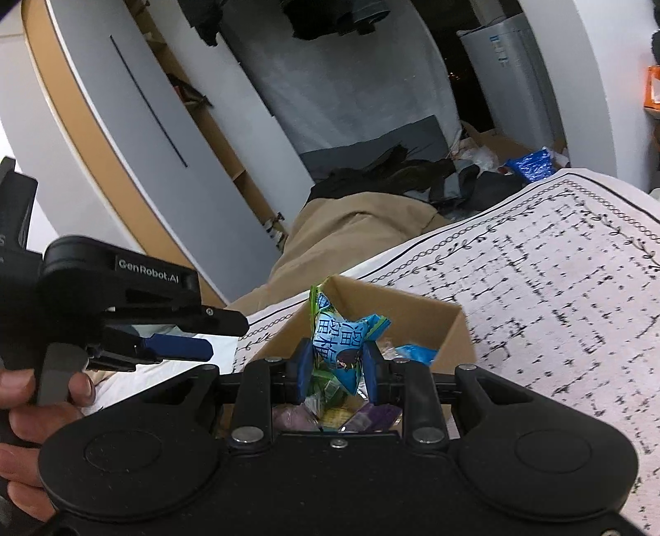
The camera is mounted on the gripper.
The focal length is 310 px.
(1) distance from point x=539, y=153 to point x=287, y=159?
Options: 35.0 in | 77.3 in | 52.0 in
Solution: 52.0 in
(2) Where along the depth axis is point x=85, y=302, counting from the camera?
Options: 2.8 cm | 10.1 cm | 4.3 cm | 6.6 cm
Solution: 10.1 cm
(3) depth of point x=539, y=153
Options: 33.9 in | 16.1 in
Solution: 33.9 in
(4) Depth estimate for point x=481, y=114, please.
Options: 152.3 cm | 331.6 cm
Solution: 152.3 cm
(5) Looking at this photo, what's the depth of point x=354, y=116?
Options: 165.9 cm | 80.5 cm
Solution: 165.9 cm
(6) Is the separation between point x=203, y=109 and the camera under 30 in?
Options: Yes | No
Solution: No
